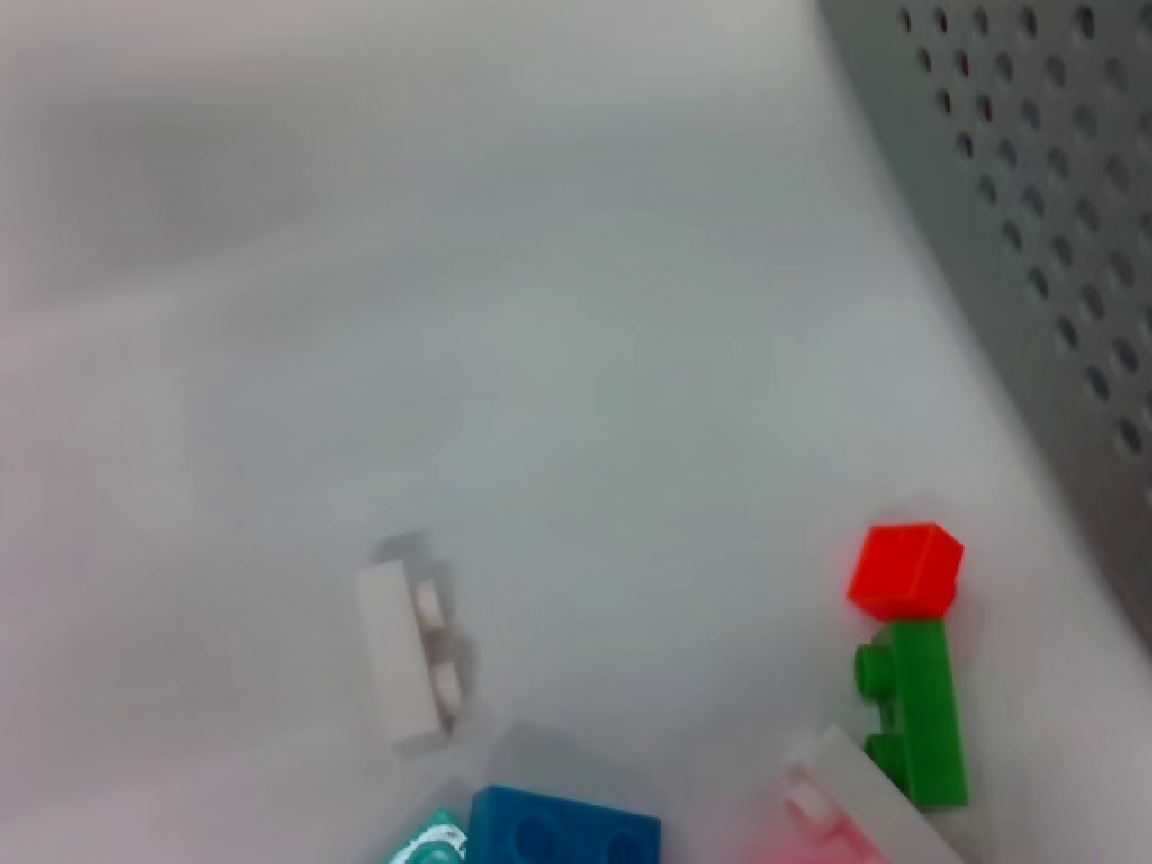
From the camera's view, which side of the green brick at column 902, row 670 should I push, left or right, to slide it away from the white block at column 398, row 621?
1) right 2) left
2
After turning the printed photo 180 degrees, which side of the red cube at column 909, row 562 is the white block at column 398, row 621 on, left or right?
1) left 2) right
2
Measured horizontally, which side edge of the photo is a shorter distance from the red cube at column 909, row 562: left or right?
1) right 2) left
1
